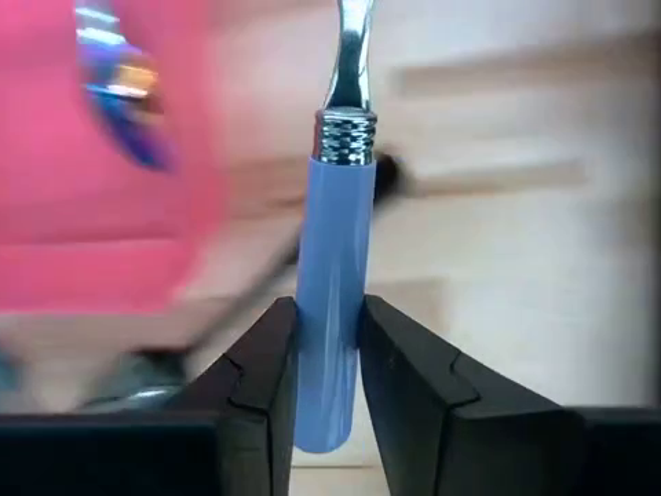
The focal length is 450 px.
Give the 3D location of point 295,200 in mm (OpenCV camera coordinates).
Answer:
(-16, -21, 195)

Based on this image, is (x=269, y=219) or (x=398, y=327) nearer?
(x=398, y=327)

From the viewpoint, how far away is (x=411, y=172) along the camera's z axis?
18.9 cm

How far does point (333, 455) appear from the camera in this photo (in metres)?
0.228

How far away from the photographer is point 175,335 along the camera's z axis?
215 mm

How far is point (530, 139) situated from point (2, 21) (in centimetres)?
23.0

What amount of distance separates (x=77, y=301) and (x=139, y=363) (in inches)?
1.73

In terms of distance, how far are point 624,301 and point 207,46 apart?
0.667 ft

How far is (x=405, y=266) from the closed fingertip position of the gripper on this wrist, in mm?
95

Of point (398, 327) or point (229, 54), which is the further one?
point (229, 54)

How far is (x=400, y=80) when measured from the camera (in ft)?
0.593

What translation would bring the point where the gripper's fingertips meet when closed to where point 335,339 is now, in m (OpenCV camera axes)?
(-0.001, 0.002, -0.009)

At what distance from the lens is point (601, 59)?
0.175 meters

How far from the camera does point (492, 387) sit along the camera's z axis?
66 millimetres

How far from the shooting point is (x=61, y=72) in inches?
7.42

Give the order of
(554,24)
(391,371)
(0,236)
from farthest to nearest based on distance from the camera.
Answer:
(0,236) → (554,24) → (391,371)

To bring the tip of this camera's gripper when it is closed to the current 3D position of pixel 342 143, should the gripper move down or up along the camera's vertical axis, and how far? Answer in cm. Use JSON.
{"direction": "up", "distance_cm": 3.9}

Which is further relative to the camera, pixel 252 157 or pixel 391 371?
pixel 252 157

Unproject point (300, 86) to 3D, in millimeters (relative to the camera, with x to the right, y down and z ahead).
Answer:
(-12, -66, 183)

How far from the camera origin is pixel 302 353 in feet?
0.336

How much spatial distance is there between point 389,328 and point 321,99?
0.408ft

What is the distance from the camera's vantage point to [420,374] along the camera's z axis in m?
0.069

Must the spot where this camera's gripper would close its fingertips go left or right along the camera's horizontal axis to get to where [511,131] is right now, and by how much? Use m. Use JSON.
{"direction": "right", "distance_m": 0.069}

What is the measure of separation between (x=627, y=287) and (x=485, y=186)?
7.3cm

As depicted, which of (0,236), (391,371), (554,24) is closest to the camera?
(391,371)

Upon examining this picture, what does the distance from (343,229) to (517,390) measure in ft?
0.148

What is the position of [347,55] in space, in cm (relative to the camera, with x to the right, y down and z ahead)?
(0.3, -3.7, 8.7)
